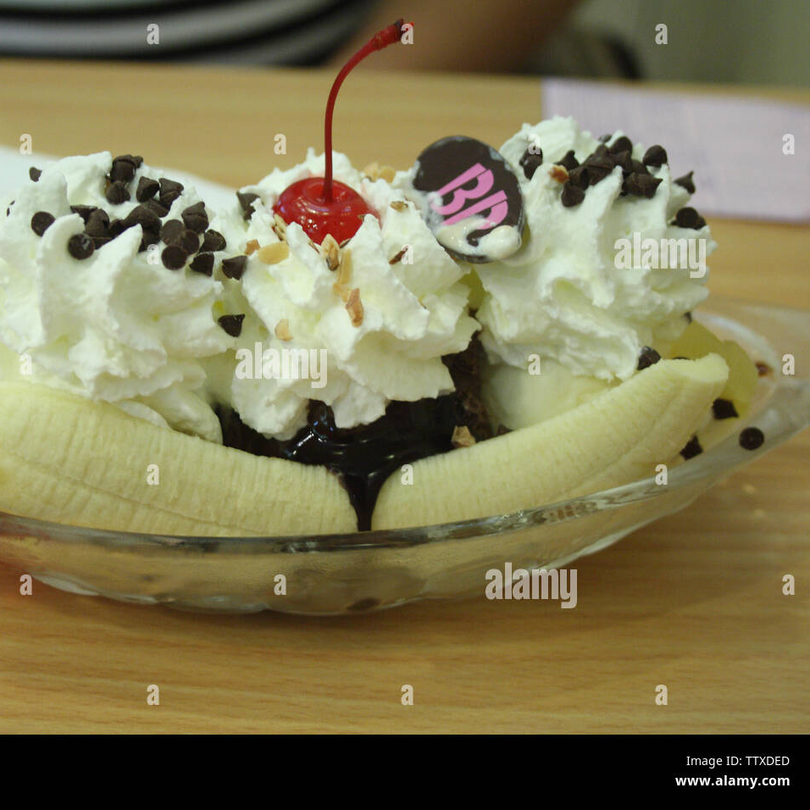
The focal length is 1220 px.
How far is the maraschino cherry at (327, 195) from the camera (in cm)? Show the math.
Edge pixels: (412, 23), (308, 237)
Physical size ~ 4.7 cm
Apparent size = sqrt((412 - 308)**2 + (237 - 23)**2) = 238 px
Distance from the camera = focal length * physical size / apparent size = 1220 * 4.7 / 238 = 24.1 cm
